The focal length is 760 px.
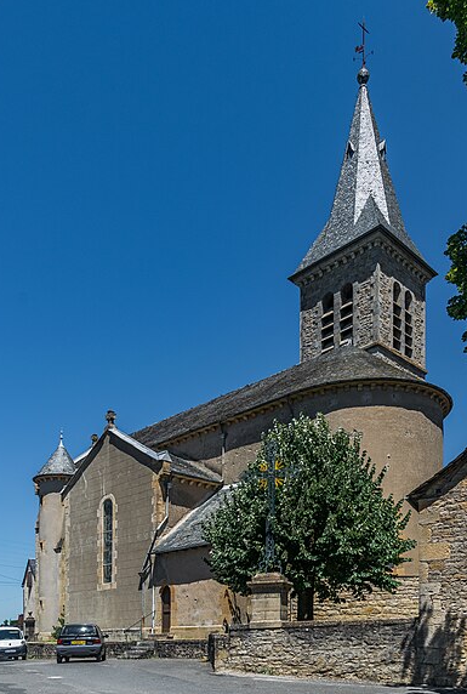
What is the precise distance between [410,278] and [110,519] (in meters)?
20.0

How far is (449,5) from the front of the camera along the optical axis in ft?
36.8

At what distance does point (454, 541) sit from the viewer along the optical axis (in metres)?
14.8

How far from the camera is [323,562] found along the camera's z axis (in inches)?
811

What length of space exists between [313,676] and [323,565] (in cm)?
508

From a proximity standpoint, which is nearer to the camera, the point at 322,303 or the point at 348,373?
the point at 348,373

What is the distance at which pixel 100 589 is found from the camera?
34336mm

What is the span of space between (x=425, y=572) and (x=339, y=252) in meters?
27.4

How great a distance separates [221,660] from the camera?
17290 millimetres

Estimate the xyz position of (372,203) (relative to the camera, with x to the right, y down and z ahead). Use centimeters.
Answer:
(765, -788, 4179)

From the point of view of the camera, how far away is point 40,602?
139 ft

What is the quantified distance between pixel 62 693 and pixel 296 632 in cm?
491

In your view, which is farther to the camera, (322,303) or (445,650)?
(322,303)

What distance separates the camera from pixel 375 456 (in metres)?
27.1

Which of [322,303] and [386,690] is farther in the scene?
[322,303]

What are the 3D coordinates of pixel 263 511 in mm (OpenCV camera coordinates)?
(847, 4590, 21339)

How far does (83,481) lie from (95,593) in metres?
5.66

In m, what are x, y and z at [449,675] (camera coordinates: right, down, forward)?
(3.93, 5.97, 13.94)

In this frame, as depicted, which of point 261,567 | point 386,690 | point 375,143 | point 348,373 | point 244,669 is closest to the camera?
point 386,690

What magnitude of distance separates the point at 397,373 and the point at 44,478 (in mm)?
23673

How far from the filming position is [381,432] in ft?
89.8

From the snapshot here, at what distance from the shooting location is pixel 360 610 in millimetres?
24215

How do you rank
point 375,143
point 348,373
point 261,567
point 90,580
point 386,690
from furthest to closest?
point 375,143
point 90,580
point 348,373
point 261,567
point 386,690
